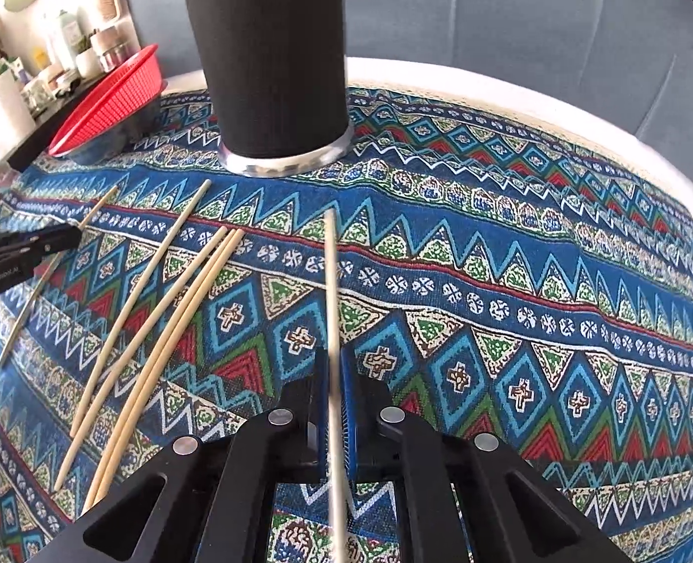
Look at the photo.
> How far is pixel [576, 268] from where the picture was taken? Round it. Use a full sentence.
From the viewpoint of this photo, pixel [576, 268] is 0.15 m away.
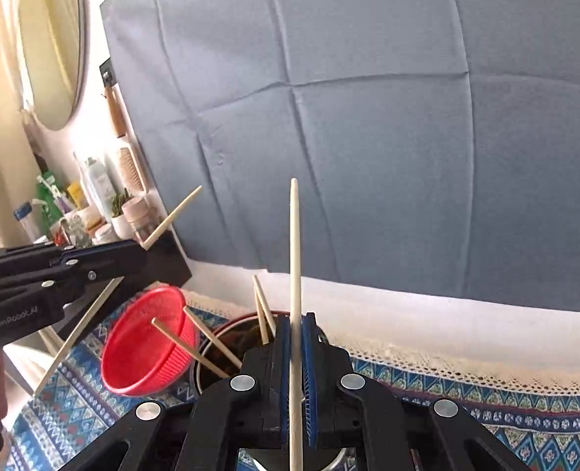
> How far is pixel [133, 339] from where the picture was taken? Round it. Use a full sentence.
From the viewpoint of this photo, pixel [133, 339] is 0.44 m away.
